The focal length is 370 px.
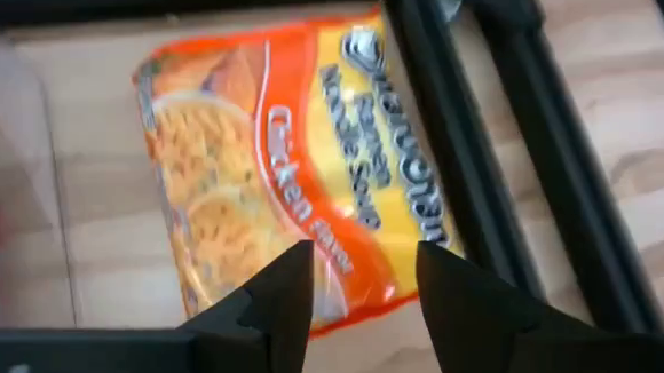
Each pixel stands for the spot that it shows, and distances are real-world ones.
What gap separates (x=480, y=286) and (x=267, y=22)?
14.5 centimetres

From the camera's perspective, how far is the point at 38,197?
13.7 cm

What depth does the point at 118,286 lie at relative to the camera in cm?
13.3

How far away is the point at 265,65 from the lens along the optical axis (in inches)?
5.54

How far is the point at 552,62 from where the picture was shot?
6.58 inches

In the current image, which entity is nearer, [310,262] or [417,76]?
[310,262]

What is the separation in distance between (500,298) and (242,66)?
4.55 inches

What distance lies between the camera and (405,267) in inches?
5.10

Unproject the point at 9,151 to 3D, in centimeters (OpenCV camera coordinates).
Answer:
(-12.1, -1.3, 14.0)

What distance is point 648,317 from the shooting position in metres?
0.137

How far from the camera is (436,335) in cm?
9.0

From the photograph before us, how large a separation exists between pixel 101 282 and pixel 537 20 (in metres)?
0.214

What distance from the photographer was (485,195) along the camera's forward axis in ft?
0.462

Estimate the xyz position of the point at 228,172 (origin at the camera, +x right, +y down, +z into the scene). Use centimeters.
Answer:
(-3.5, -0.5, 12.8)

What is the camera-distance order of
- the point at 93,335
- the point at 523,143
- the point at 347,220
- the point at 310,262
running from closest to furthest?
1. the point at 93,335
2. the point at 310,262
3. the point at 347,220
4. the point at 523,143

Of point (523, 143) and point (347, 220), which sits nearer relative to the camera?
point (347, 220)

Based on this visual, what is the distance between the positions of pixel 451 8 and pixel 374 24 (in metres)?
0.044

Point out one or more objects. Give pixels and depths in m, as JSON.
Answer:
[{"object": "orange chicken packet", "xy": [286, 191], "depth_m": 0.129}]
